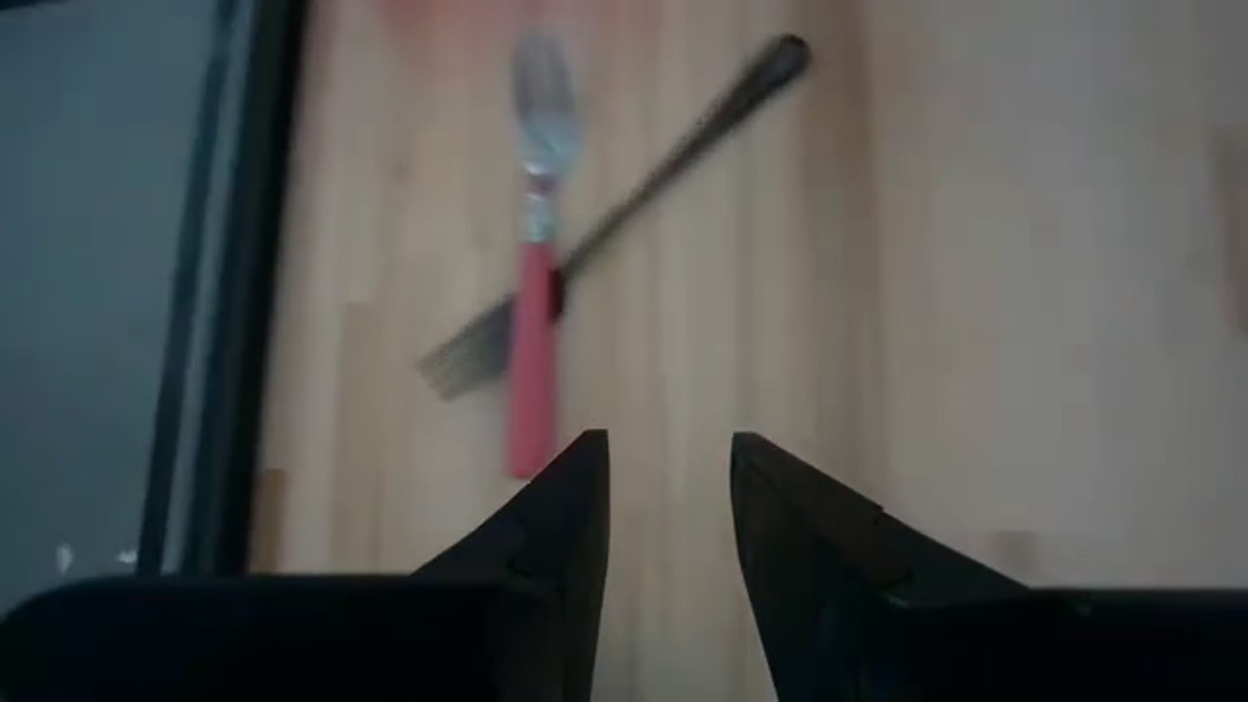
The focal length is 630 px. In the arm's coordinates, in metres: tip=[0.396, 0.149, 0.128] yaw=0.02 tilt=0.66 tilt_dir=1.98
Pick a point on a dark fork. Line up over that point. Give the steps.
Dark fork: pixel (732, 108)
Going straight down, the gripper lands at: (761, 494)
Offset right in the picture ≈ -0.002 m
Offset up in the picture ≈ 0.157 m
Picture right, in the arm's axes = (cos(yaw), sin(yaw)) = (cos(0.02), sin(0.02)) = (1.000, 0.020)
Picture up, in the arm's axes = (-sin(yaw), cos(yaw)) = (-0.020, 1.000)
Move = offset right · picture right + offset up · picture up = -0.002 · (1.000, 0.020) + 0.157 · (-0.020, 1.000) = (-0.005, 0.157) m
Goal = tip + move = (0.396, 0.149) + (-0.005, 0.157) = (0.391, 0.306) m
Distance to move = √((-0.005)² + 0.157²) = 0.157 m
Lined up before the move (within 0.02 m)? 0.157 ≥ 0.02, so no
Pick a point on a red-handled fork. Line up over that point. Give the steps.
Red-handled fork: pixel (531, 314)
Going straight down, the gripper lands at: (761, 494)
Offset right in the picture ≈ -0.087 m
Offset up in the picture ≈ 0.073 m
Picture right, in the arm's axes = (cos(yaw), sin(yaw)) = (cos(0.02), sin(0.02)) = (1.000, 0.020)
Picture up, in the arm's axes = (-sin(yaw), cos(yaw)) = (-0.020, 1.000)
Move = offset right · picture right + offset up · picture up = -0.087 · (1.000, 0.020) + 0.073 · (-0.020, 1.000) = (-0.088, 0.071) m
Goal = tip + move = (0.396, 0.149) + (-0.088, 0.071) = (0.308, 0.220) m
Distance to move = √((-0.088)² + 0.071²) = 0.113 m
Lined up before the move (within 0.02 m)? 0.113 ≥ 0.02, so no
